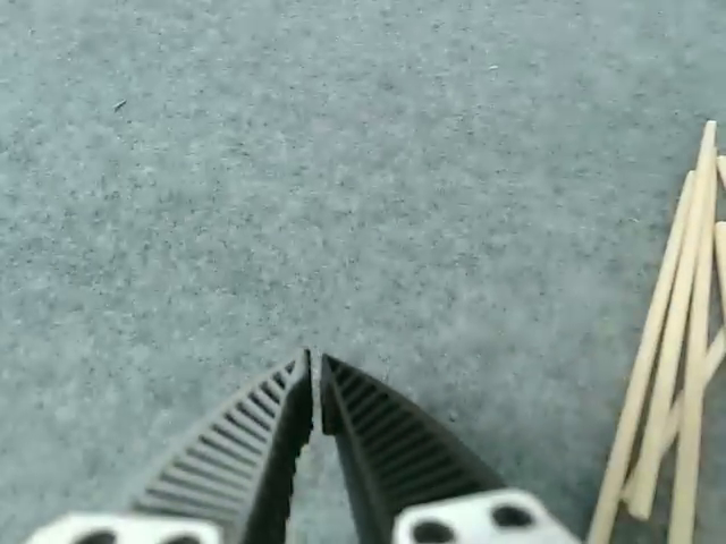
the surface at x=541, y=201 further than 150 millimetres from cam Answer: Yes
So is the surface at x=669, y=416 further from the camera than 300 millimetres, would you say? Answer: No
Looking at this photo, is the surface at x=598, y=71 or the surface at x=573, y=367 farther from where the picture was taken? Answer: surface at x=598, y=71
